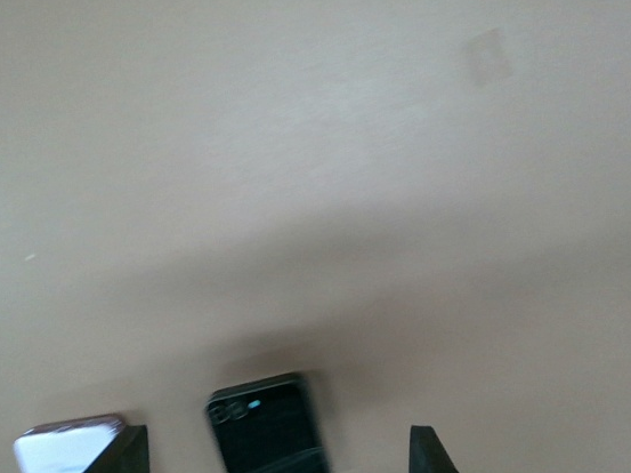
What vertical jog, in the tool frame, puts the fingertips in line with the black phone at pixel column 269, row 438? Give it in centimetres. Down: 6.5 centimetres
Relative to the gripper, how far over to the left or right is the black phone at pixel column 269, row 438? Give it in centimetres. Left: 1.5 centimetres
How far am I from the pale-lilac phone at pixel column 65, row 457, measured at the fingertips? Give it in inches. 8.8 inches
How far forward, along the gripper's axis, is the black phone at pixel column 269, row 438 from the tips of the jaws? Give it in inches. 5.2 inches
